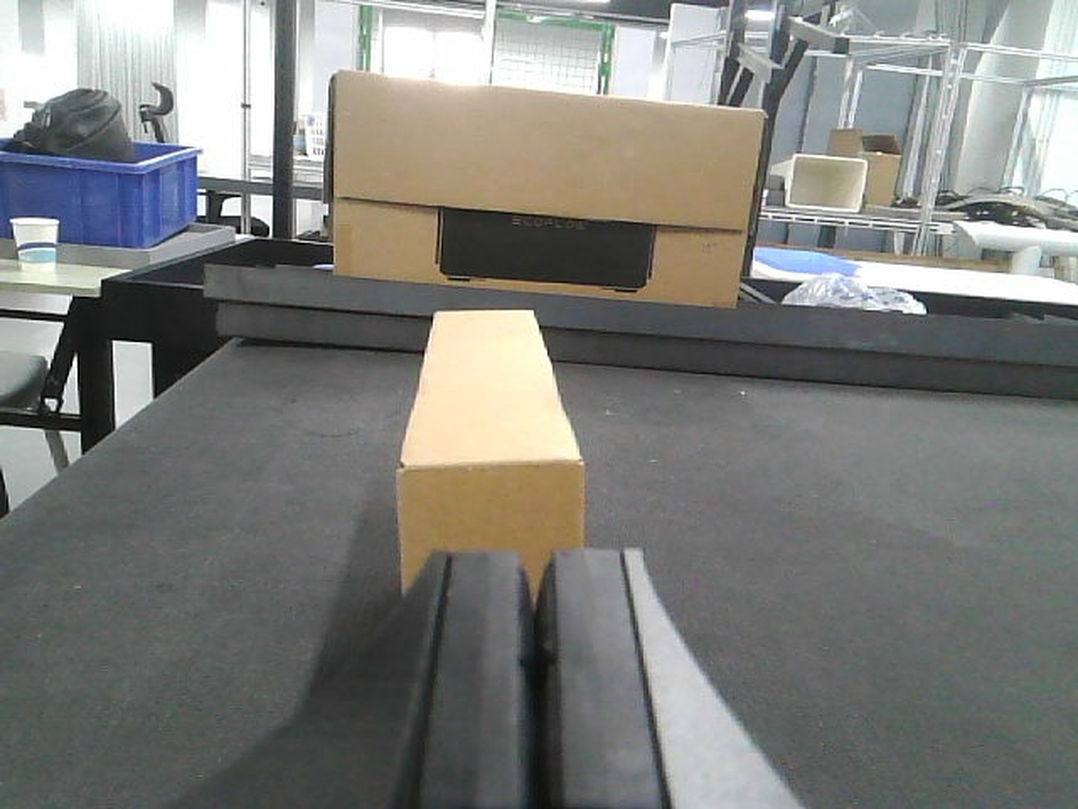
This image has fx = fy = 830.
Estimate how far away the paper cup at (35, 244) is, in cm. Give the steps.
Real span: about 8.7 cm
Edge pixels: (35, 218), (35, 268)
Apparent span = 268 - 218 = 50 px
Distance = focal length * real span / apparent span = 830 * 8.7 / 50 = 144.4 cm
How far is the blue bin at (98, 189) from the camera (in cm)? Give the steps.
Real span: about 15.5 cm
Edge pixels: (97, 244), (99, 160)
Apparent span = sqrt((99 - 97)^2 + (244 - 160)^2) = 84 px
Distance = focal length * real span / apparent span = 830 * 15.5 / 84 = 153.2 cm
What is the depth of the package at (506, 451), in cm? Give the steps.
Real span: about 5.4 cm
Edge pixels: (401, 451), (580, 451)
Apparent span = 580 - 401 = 179 px
Distance = focal length * real span / apparent span = 830 * 5.4 / 179 = 25.0 cm
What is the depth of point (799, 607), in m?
0.48
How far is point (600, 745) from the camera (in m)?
0.08
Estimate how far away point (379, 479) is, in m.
0.60
